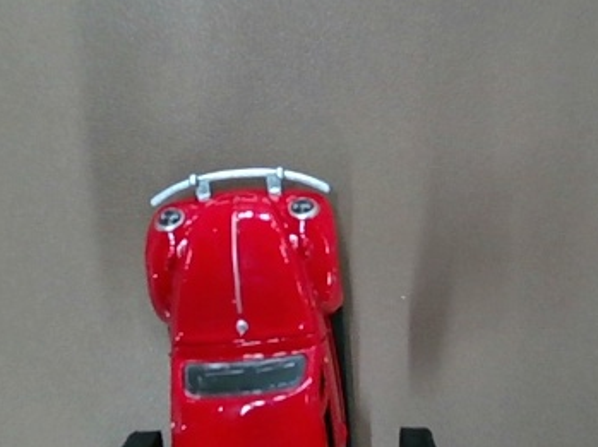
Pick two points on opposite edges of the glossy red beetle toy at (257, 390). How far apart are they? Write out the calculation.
Actual size ≈ 3.9 cm
Endpoints: (171, 399), (342, 382)
Size in pixels = sqrt((342 - 171)^2 + (399 - 382)^2) = 172 px
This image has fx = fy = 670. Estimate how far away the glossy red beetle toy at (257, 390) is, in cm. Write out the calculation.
Distance from the camera = focal length * actual size / size in pixels = 670 * 3.9 / 172 = 15.2 cm
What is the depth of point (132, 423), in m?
0.178
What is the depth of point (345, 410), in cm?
17.9
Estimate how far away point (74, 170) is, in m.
0.168
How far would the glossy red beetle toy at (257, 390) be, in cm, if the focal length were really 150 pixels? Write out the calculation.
Distance from the camera = focal length * actual size / size in pixels = 150 * 3.9 / 172 = 3.4 cm
